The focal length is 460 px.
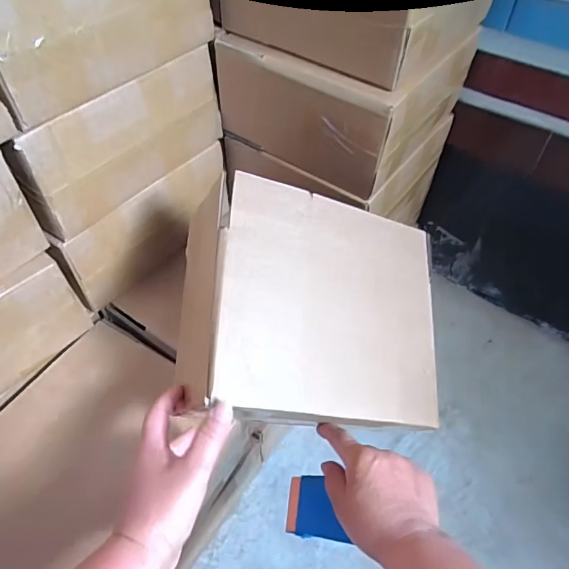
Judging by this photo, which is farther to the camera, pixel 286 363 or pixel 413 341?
pixel 413 341

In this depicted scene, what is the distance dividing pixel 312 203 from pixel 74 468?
1.245 ft

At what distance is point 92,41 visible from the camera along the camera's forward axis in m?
0.427

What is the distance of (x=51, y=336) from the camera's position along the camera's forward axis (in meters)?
0.534

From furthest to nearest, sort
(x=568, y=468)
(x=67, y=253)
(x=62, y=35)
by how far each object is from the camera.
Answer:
(x=568, y=468) → (x=67, y=253) → (x=62, y=35)

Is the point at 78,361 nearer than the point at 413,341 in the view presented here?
No

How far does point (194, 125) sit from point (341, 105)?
0.197 metres

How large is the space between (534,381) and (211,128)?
0.712 meters

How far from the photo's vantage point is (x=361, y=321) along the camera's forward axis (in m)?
0.482

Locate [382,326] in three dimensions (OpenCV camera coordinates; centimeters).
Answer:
(10.5, 4.6, 49.0)

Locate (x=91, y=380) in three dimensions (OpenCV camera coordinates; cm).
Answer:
(-22.4, 11.1, 52.8)

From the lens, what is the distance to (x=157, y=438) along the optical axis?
38.3 cm

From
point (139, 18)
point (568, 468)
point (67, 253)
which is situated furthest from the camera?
point (568, 468)

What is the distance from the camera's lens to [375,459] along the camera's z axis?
39.3 cm

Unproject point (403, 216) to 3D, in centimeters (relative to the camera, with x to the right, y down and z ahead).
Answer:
(19.6, -11.1, 75.1)

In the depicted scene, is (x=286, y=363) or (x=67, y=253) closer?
(x=286, y=363)

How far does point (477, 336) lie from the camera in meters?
0.877

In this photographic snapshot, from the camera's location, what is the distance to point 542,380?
831 mm

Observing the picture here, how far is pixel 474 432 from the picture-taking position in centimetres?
76.0

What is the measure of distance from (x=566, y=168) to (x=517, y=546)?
27.62 inches

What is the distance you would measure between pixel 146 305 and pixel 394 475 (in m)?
0.472

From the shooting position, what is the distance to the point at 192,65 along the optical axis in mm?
537

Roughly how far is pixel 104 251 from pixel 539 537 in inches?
28.87
